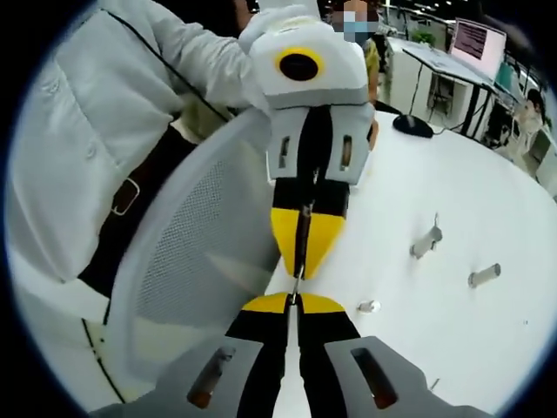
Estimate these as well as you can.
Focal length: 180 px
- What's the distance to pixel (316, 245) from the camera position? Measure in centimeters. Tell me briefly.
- The distance between the lens and pixel (316, 245) is 12cm.
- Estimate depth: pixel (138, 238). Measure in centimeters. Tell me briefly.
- The range from the camera to pixel (138, 238) is 16cm.
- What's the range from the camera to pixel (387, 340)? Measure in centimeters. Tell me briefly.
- The estimated depth of pixel (387, 340) from the camera is 17cm.
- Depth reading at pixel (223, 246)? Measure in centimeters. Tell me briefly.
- The estimated depth of pixel (223, 246) from the camera is 25cm.
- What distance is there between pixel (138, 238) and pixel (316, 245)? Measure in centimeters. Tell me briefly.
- Taking depth into account, pixel (138, 238) and pixel (316, 245) are 19cm apart.
